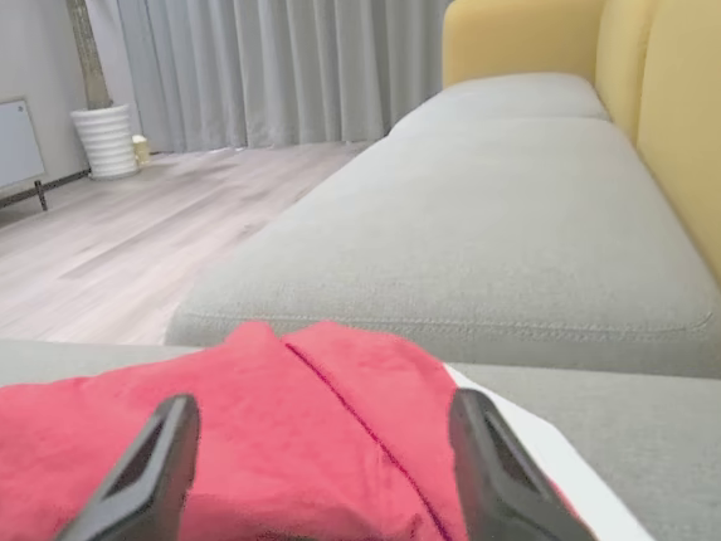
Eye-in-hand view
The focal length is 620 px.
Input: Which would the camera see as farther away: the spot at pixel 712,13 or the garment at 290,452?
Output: the spot at pixel 712,13
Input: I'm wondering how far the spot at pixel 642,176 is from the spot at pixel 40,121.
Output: 3.16 m
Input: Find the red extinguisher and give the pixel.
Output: can't see any red extinguisher
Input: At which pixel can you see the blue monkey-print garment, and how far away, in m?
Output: blue monkey-print garment not visible
